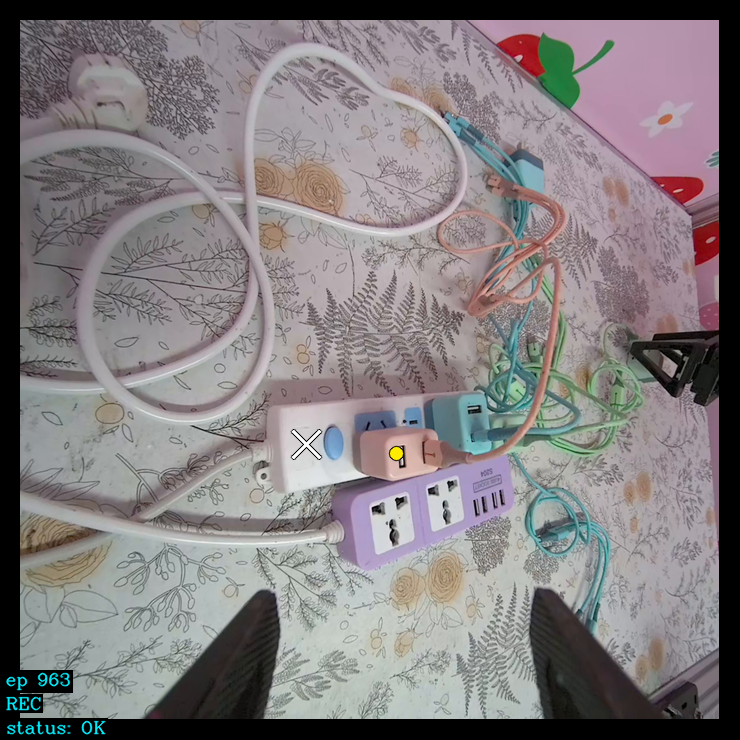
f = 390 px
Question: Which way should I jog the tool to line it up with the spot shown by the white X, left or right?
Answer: left

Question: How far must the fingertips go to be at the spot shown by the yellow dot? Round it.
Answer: about 0.14 meters

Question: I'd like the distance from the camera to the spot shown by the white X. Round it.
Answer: about 0.25 meters

